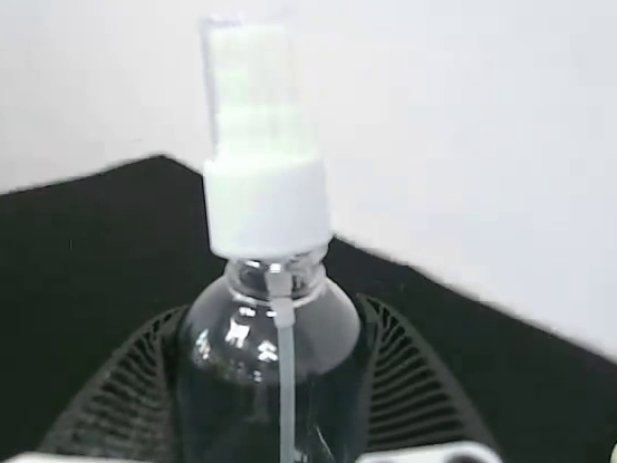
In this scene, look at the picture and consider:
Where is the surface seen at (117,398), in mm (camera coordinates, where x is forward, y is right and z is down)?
(93, -35, 31)

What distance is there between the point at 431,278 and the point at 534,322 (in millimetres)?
74

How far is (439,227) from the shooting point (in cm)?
38.7

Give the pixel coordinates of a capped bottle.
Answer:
(263, 319)

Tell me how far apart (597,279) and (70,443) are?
33.6 cm

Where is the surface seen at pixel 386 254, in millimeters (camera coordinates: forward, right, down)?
(401, 62, 18)

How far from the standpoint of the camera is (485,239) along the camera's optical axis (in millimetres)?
370

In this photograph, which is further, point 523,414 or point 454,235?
point 454,235

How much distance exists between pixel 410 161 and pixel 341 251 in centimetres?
8.6

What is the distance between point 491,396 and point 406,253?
14.9 cm

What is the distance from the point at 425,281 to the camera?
14.70 inches

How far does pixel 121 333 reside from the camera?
0.925ft

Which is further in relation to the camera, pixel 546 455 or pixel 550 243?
pixel 550 243

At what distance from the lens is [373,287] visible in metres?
0.356

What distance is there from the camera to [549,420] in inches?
10.53

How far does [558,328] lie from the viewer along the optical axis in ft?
1.128

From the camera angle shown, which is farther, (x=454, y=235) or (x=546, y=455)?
(x=454, y=235)

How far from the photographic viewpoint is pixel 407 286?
14.37 inches
